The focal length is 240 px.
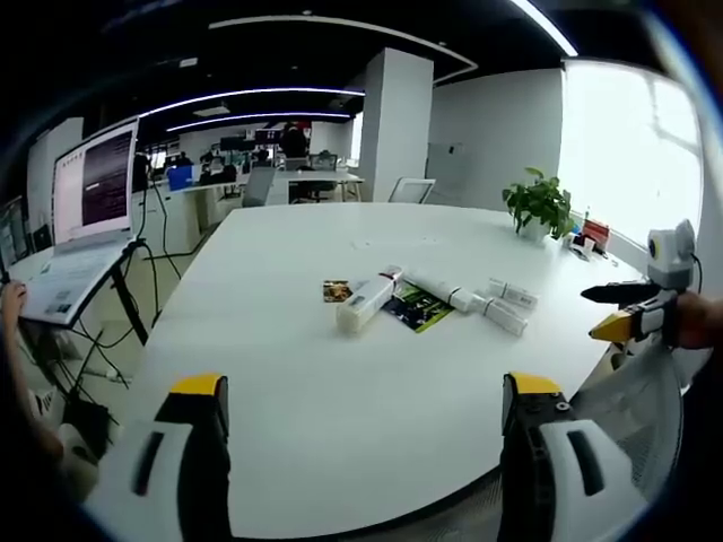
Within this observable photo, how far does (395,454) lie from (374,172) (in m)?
2.990

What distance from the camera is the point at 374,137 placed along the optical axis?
2.660 metres

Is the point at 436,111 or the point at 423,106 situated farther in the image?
the point at 436,111

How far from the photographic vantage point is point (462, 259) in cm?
63.3

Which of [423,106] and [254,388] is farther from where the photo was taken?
[423,106]

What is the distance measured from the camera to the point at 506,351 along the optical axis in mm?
314

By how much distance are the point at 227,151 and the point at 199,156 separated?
4.403 ft

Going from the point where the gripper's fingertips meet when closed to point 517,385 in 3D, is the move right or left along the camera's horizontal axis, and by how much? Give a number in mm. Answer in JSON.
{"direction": "right", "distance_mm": 67}

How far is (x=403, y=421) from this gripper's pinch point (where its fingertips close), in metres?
0.156

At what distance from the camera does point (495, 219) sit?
3.934ft

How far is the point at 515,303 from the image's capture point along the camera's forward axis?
434 millimetres

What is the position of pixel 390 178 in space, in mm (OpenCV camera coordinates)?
(311, -1171, 2908)

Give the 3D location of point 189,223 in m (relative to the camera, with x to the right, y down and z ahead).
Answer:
(-1.920, -0.508, 2.028)

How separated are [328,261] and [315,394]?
1.166ft

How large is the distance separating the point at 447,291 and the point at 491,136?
304.2 cm

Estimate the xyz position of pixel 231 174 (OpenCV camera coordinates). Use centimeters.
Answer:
(-142.4, -100.5, 207.5)

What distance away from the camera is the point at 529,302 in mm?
414

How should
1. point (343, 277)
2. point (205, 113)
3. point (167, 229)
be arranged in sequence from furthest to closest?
1. point (205, 113)
2. point (167, 229)
3. point (343, 277)

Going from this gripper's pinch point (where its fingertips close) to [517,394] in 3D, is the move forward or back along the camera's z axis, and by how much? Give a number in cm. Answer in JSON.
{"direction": "back", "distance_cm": 5.2}

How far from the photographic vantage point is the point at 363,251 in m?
0.627

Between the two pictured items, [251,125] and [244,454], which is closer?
[244,454]

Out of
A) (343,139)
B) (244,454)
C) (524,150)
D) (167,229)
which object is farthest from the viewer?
(343,139)

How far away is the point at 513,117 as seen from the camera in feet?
6.659

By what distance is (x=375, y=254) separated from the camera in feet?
2.016

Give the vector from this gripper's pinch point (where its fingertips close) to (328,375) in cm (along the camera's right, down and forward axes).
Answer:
(-4.5, 8.1, 15.0)

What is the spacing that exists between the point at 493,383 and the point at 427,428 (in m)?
0.118

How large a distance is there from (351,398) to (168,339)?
30.3cm
